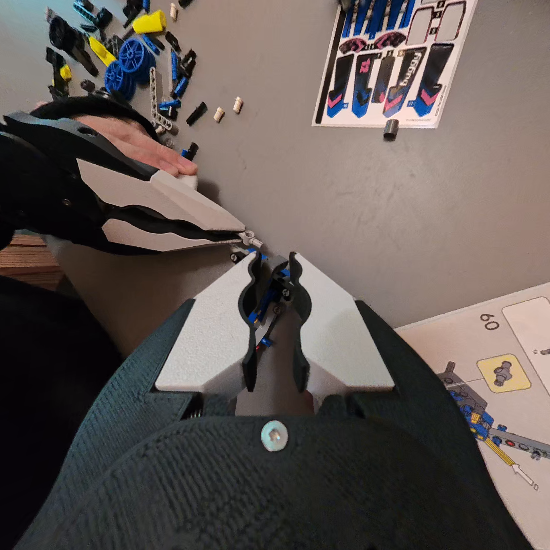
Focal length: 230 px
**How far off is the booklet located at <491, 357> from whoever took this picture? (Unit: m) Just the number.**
0.131

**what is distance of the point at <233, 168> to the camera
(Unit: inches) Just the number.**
7.8

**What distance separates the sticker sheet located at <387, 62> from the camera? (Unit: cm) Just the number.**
14.5

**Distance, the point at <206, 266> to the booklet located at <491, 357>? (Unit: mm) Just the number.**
215

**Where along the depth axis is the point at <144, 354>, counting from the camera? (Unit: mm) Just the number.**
71

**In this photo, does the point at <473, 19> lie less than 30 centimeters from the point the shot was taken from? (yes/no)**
Yes.

